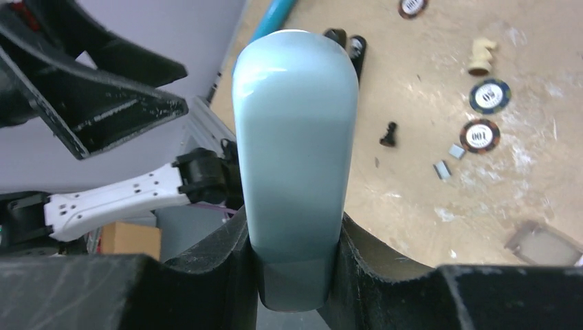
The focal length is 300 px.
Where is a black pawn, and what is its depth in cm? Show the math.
Location: (387, 141)
Edge pixels: (387, 146), (389, 123)
Size in the image = √((389 − 387)² + (146 − 123)²) = 23 px
True size ≈ 3.2 cm
Distance = focal length × true size / size in the image = 300 × 3.2 / 23 = 41.7 cm
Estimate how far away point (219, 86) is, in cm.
69.0
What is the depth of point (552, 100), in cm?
29.7
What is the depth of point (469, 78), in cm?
34.7
